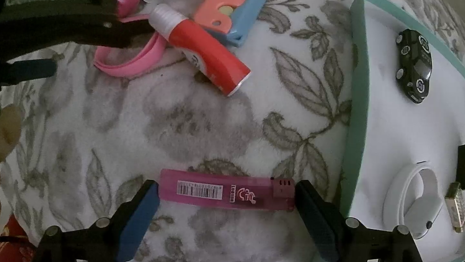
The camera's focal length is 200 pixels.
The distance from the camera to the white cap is 4 in.
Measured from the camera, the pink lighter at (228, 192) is 4 in away.
